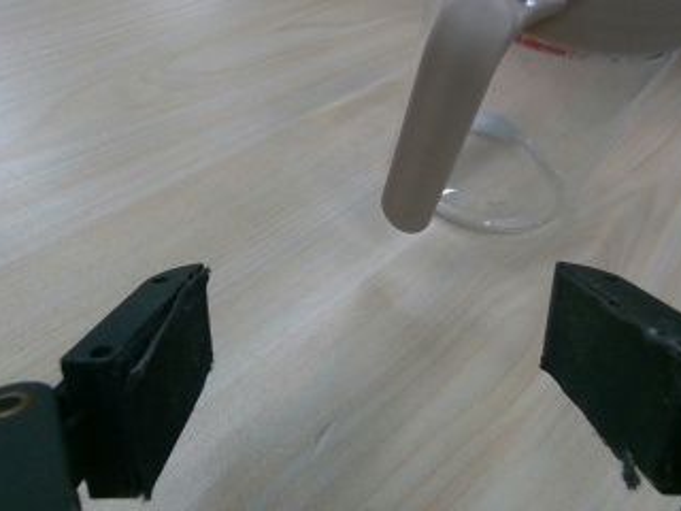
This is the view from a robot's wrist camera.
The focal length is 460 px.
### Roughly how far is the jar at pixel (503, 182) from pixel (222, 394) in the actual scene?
11.7 cm

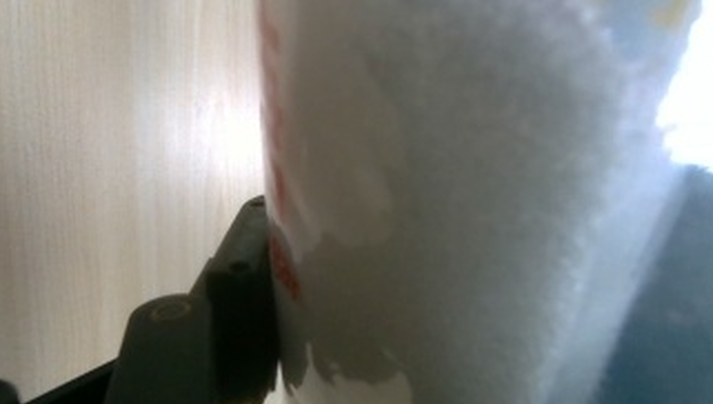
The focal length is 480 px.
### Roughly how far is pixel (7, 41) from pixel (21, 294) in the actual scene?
7.8 cm

